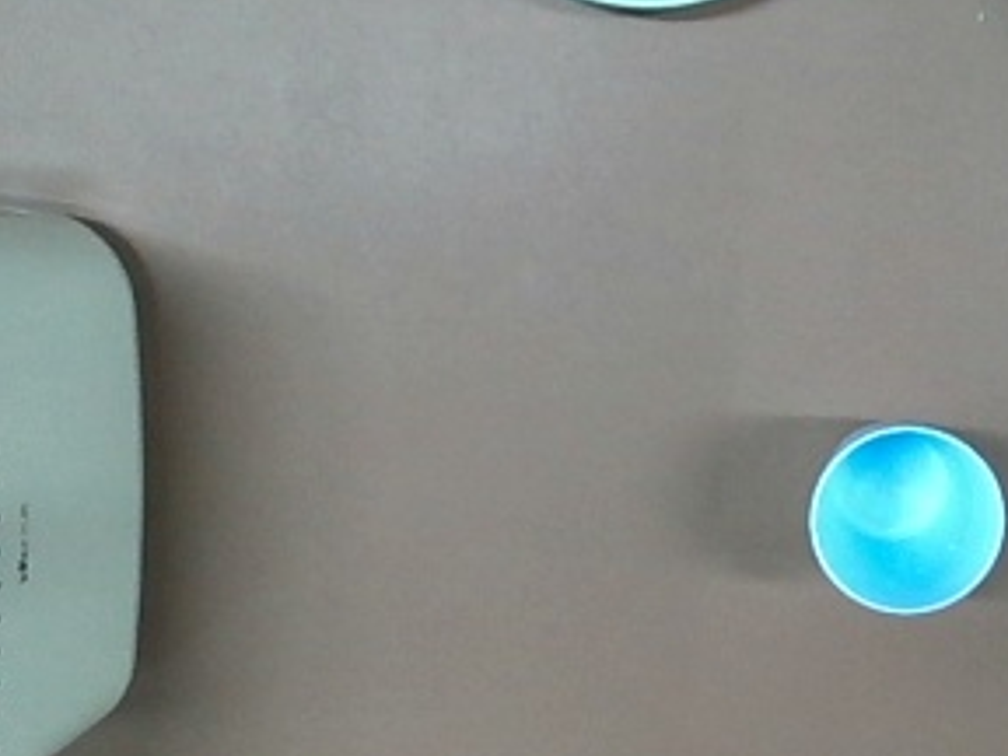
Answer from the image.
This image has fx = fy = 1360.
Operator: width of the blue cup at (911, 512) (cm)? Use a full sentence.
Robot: A gripper closing on the blue cup at (911, 512) needs an opening of about 8.1 cm.
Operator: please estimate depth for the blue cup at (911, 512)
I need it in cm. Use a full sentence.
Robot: From the viewpoint of this photo, the blue cup at (911, 512) is 61.5 cm away.
